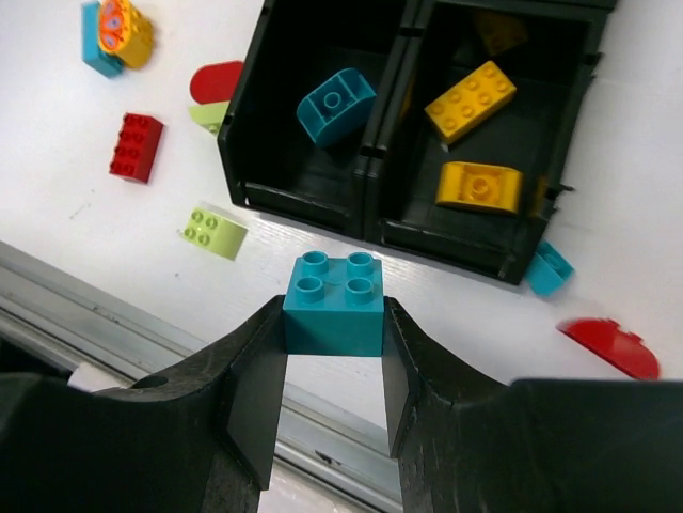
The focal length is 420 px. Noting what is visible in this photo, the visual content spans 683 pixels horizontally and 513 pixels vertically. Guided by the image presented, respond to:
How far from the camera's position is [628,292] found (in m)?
0.305

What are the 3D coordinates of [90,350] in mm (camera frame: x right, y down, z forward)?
(-263, 97, 419)

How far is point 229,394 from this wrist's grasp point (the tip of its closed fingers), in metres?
0.075

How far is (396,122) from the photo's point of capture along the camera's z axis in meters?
0.282

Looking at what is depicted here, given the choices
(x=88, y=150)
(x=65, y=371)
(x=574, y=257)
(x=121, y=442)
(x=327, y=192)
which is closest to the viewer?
(x=121, y=442)

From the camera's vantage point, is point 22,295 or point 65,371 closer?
point 65,371

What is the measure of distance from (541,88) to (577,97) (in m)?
0.088

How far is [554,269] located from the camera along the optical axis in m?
0.295

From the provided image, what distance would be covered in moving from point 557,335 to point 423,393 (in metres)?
0.287

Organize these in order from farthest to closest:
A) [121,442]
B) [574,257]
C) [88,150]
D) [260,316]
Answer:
1. [88,150]
2. [574,257]
3. [260,316]
4. [121,442]

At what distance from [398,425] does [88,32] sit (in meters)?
0.500

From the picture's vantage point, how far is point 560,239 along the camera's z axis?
0.321 m

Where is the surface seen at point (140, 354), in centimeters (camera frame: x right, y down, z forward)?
(-20.5, 9.8, 40.4)

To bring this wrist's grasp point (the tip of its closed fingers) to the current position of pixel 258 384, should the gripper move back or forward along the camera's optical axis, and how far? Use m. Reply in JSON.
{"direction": "back", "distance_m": 0.050}

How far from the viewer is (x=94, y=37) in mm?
415

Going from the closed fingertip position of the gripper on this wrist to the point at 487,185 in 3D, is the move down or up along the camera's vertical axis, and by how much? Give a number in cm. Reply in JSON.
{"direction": "up", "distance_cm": 7.0}

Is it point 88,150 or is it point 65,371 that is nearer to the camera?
point 65,371

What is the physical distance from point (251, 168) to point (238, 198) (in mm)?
27

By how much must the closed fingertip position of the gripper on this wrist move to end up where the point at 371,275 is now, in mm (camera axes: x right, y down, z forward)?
(13, -11, 4)

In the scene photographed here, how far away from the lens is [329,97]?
1.090ft

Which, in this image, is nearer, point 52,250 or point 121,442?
point 121,442

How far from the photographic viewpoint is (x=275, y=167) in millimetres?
377

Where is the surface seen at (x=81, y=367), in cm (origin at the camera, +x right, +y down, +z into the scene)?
(-26.0, 11.0, 40.0)

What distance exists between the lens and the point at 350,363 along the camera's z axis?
34.7 centimetres

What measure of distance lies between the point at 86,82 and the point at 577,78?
476mm

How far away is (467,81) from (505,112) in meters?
0.041

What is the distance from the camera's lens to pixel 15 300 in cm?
45.0
